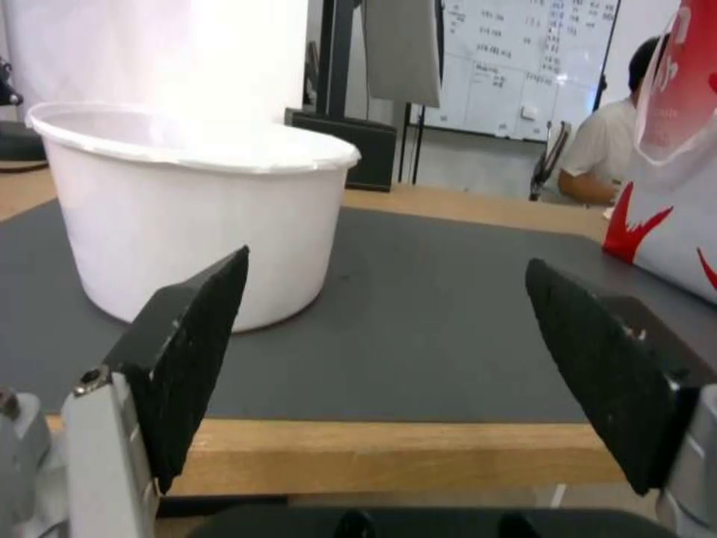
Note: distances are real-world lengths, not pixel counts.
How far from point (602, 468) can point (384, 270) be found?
0.222 metres

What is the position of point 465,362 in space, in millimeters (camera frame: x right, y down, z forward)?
(79, 49, 265)

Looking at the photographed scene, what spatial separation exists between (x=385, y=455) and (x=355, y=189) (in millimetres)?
527

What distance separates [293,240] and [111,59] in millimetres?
684

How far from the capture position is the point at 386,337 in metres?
0.277

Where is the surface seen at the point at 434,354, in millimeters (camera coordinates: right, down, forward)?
(57, 45, 268)

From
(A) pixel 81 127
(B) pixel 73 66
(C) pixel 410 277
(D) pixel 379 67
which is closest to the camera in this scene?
(A) pixel 81 127

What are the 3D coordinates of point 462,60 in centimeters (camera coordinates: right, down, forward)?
(80.4, -121.5, 276.0)

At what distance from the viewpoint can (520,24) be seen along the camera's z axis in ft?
9.016

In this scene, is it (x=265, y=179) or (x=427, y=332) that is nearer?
(x=265, y=179)

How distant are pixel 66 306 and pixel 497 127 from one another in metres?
3.139

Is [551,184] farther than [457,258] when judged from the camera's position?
Yes

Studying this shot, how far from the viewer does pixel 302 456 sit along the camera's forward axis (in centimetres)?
18.8

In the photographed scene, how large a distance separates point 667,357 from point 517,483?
165mm

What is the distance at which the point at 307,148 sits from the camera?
36.5cm

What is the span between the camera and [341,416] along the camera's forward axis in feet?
0.673

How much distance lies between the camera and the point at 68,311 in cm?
24.1

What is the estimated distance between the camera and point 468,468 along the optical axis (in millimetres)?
208

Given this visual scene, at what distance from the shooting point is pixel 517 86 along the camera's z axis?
2.889 m

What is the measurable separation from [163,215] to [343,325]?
0.138 meters

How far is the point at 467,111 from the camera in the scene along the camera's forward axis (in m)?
2.860

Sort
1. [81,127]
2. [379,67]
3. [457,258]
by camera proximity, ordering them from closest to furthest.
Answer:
[81,127] → [457,258] → [379,67]

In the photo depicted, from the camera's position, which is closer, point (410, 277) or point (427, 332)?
point (427, 332)
